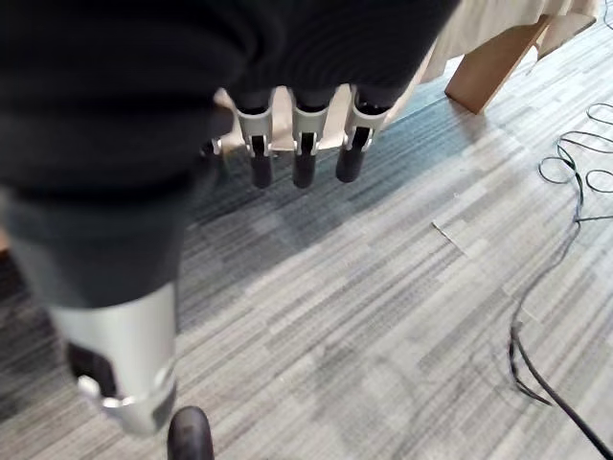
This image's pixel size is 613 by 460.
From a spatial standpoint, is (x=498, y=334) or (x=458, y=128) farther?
(x=458, y=128)

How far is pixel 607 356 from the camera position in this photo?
2.110ft

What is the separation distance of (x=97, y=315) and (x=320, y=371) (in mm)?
567

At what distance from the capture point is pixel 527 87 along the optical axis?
1.095 m

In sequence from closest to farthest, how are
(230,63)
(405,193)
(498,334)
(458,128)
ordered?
1. (230,63)
2. (498,334)
3. (405,193)
4. (458,128)

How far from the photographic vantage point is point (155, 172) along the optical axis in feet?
0.199

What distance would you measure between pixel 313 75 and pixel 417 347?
2.128 feet

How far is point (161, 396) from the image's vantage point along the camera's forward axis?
0.094 metres

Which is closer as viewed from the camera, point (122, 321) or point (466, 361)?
point (122, 321)

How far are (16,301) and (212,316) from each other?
0.375 m

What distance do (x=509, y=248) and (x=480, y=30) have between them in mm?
494

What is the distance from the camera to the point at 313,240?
719mm

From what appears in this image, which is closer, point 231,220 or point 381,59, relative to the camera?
point 381,59

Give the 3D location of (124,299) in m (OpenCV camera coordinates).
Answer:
(-0.041, 0.012, 0.069)

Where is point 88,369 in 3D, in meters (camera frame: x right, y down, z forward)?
(-0.055, 0.032, 0.078)

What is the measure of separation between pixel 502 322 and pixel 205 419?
636mm

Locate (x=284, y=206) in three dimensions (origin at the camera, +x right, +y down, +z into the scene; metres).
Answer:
(-0.038, -0.104, 0.758)

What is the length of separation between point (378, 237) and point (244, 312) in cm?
37.0

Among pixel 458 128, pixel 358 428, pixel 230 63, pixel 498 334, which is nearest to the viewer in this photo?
pixel 230 63

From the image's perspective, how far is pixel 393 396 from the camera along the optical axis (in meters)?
0.577

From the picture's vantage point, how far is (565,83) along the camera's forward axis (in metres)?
1.128

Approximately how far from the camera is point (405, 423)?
0.559m

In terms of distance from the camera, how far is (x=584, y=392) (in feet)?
1.990
